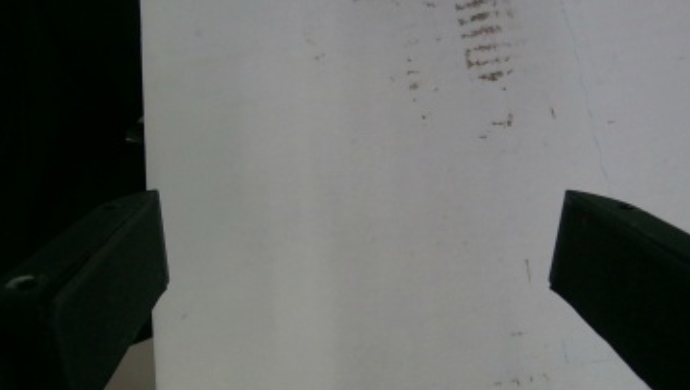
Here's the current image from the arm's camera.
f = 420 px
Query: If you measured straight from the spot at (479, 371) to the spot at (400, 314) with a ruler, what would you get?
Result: about 58 millimeters
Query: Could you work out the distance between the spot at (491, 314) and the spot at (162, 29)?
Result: about 291 millimeters
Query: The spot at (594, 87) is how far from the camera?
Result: about 294 millimeters
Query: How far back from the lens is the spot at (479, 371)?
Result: about 262 millimeters
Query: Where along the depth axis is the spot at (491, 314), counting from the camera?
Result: about 268 millimeters
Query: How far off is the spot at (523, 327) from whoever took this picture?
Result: about 268 millimeters
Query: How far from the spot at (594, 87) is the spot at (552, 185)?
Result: about 77 millimeters
